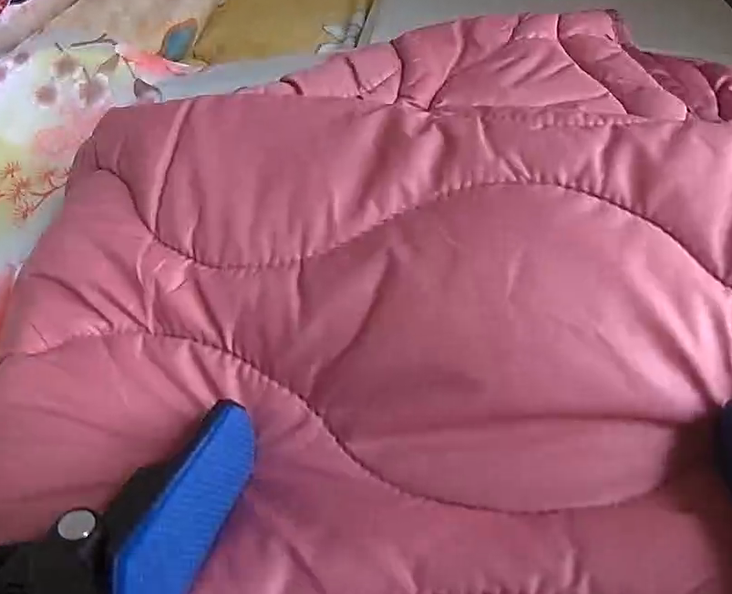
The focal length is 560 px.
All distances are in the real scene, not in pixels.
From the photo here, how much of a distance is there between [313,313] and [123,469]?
5.5 cm

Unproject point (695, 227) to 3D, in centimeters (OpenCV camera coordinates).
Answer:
(7.2, -1.5, 10.8)

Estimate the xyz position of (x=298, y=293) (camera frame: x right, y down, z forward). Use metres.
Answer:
(-0.015, -0.001, 0.120)

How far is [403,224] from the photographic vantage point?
12.2 centimetres

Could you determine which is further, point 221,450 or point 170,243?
point 170,243

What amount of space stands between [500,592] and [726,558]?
41 mm

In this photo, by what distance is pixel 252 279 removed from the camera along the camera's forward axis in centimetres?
12.5

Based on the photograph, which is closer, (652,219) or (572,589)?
(572,589)

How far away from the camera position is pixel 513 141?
128mm

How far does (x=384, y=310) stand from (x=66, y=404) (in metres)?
0.079

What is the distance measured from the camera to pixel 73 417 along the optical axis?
11.6cm

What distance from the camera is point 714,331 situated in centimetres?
9.9

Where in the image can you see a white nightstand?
[561,5]

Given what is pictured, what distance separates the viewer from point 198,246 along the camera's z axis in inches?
5.20

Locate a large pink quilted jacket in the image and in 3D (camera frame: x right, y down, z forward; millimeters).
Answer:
(489, 305), at (24, 2, 108)

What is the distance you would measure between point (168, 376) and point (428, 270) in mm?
63

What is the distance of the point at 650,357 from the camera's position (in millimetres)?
99

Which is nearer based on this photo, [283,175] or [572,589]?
[572,589]

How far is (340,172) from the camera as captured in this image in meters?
0.131
